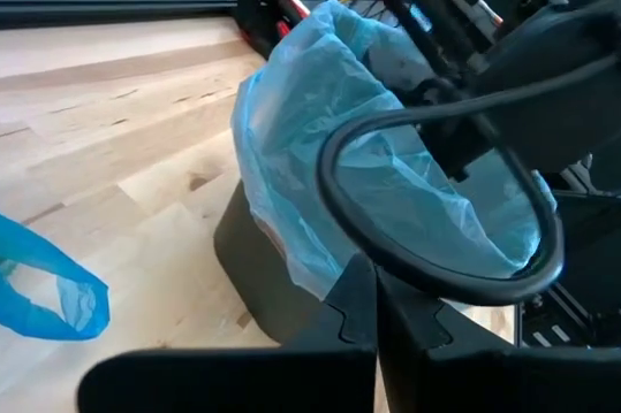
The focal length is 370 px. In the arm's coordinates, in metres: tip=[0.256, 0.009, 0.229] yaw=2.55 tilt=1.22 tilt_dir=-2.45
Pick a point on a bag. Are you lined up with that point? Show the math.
Bag: pixel (0, 241)
Going straight down, the gripper lands: below the picture
Offset right in the picture: about -0.112 m
Offset up in the picture: about 0.059 m
Picture right, in the arm's axes = (cos(yaw), sin(yaw)) = (cos(2.55), sin(2.55)) = (-0.830, 0.558)
Picture up, in the arm's axes = (-sin(yaw), cos(yaw)) = (-0.558, -0.830)
Move = offset right * picture right + offset up * picture up = -0.112 * (-0.830, 0.558) + 0.059 * (-0.558, -0.830) = (0.060, -0.111) m
Goal = tip + move = (0.256, 0.009) + (0.060, -0.111) = (0.316, -0.102) m
Length of the move = sqrt(0.060^2 + (-0.111)^2) = 0.126 m
Lined up (within 0.02 m)? 0.126 >= 0.02, so no
